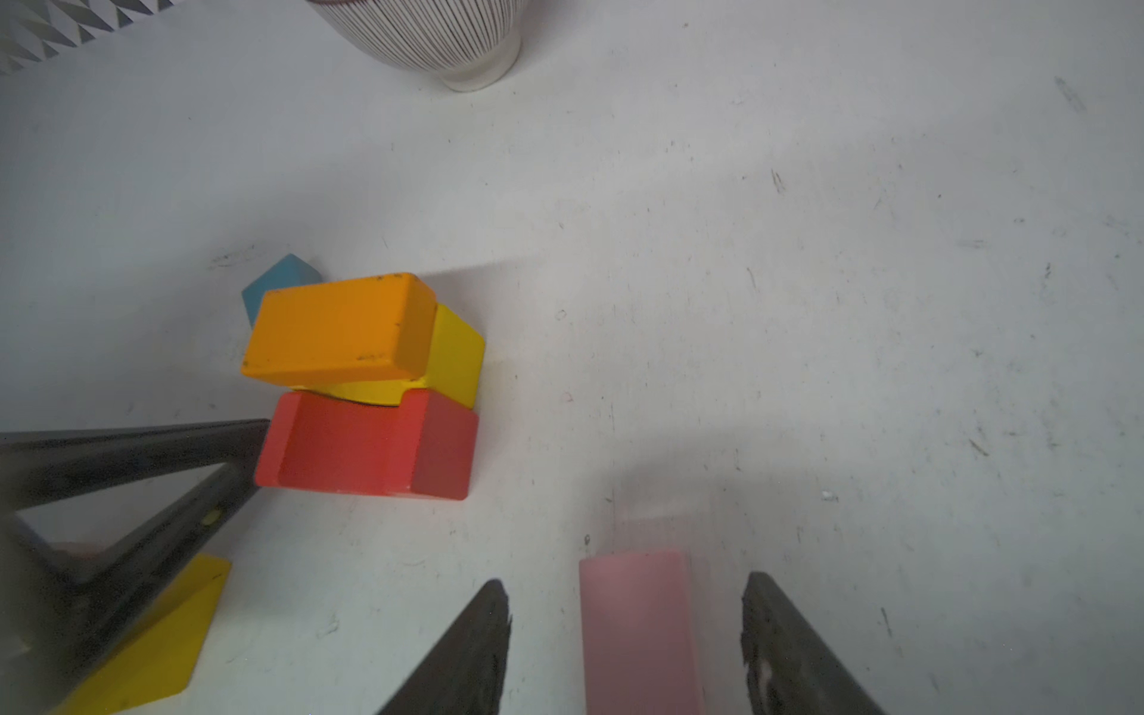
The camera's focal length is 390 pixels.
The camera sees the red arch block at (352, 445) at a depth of 137 mm.
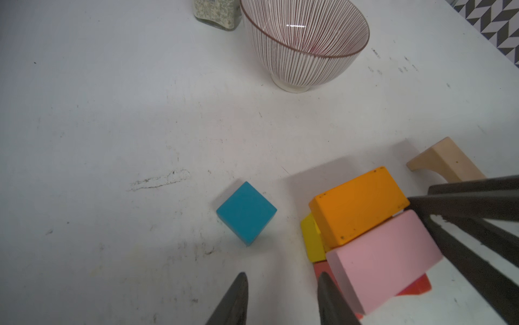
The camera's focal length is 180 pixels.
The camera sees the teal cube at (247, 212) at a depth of 123 mm.
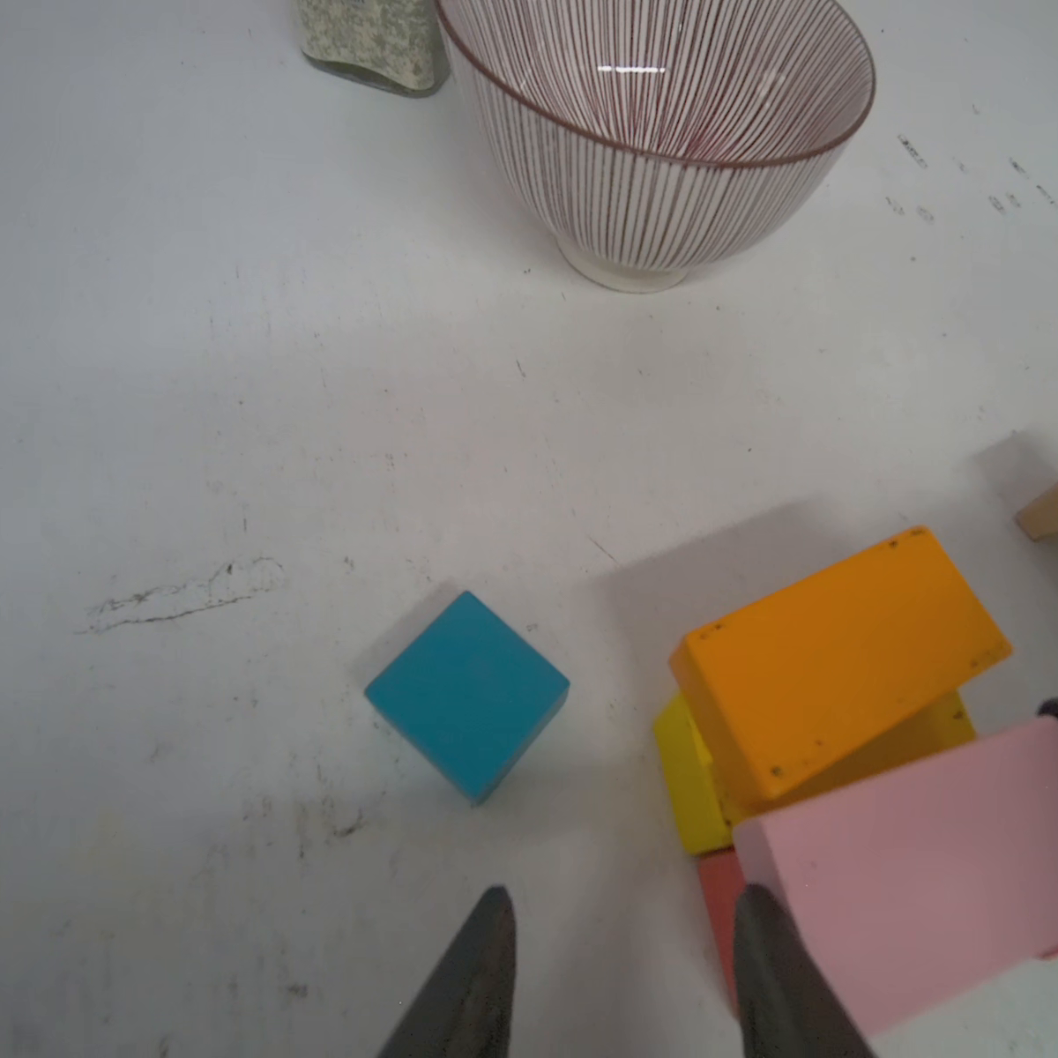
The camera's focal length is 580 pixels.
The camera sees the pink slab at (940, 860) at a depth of 93 mm.
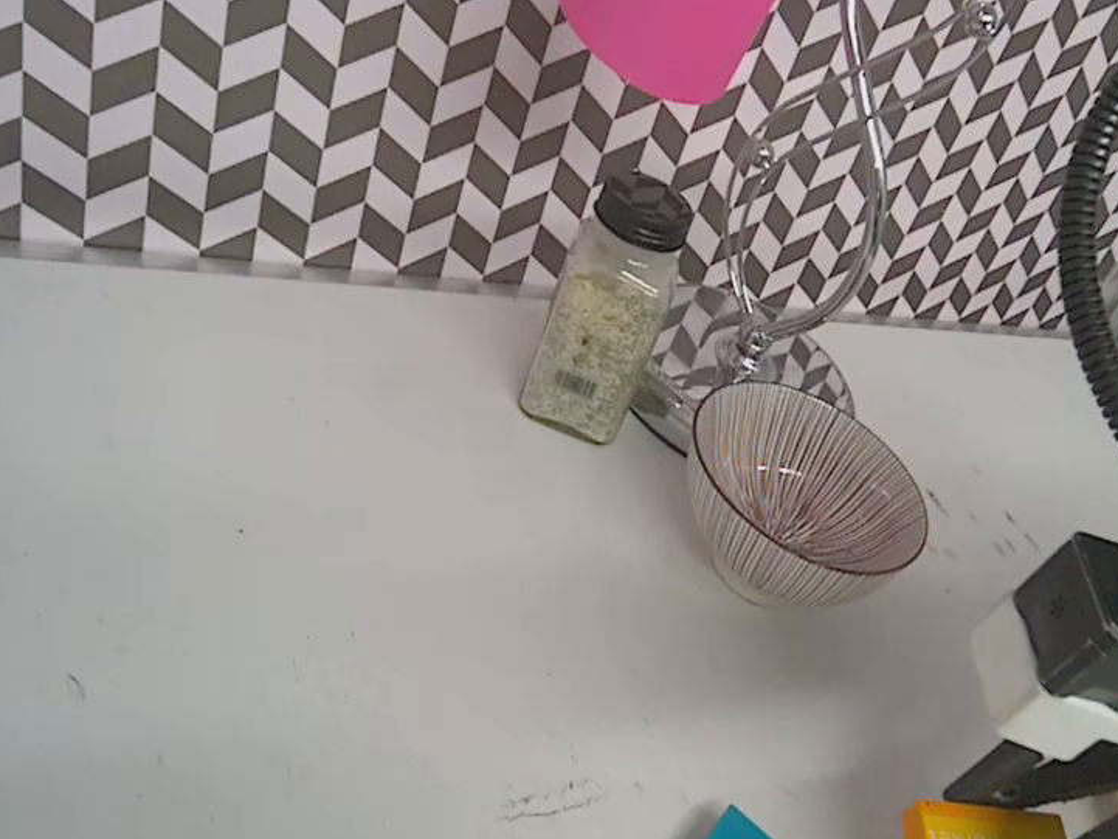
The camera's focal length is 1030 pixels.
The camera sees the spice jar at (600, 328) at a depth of 474 mm.
